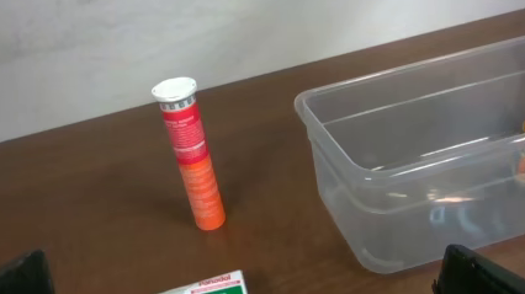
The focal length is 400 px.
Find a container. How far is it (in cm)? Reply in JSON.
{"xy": [418, 144], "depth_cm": 38.8}
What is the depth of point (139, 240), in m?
0.363
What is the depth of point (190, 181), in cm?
33.3
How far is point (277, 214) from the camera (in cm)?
36.3
